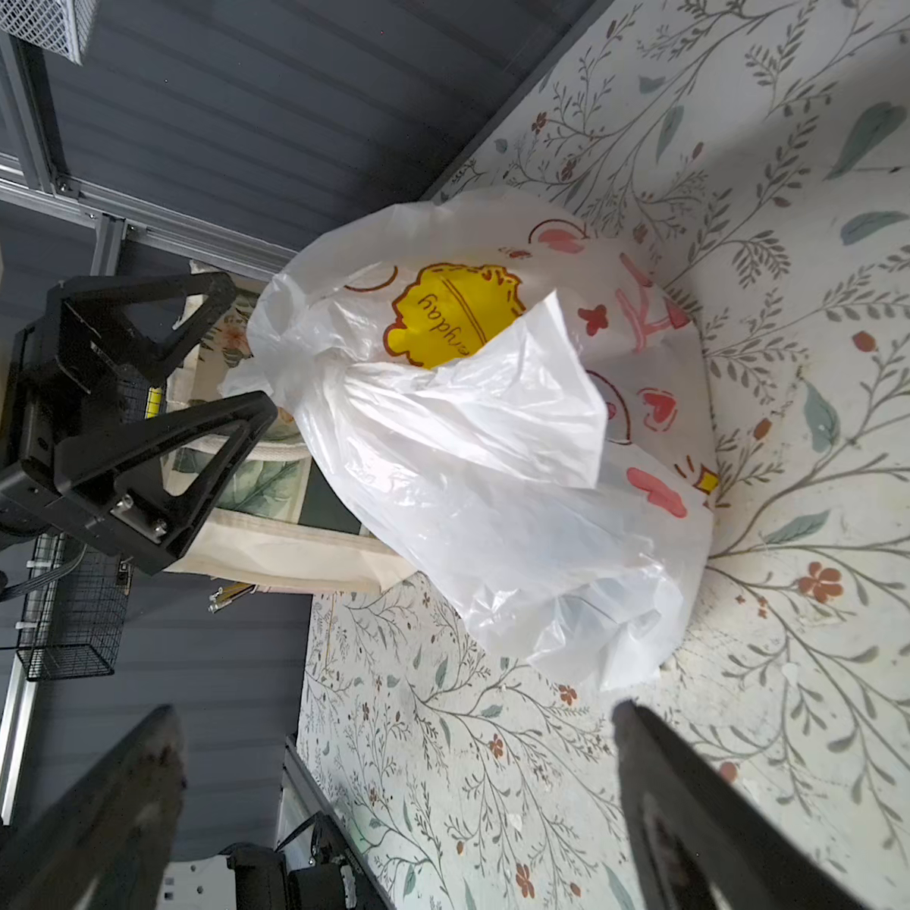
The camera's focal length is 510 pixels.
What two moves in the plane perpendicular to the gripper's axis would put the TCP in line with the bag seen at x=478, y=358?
28 millimeters right, then 32 millimeters up

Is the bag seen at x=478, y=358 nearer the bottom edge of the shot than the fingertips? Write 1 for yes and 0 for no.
0

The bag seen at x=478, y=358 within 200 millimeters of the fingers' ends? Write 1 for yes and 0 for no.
1

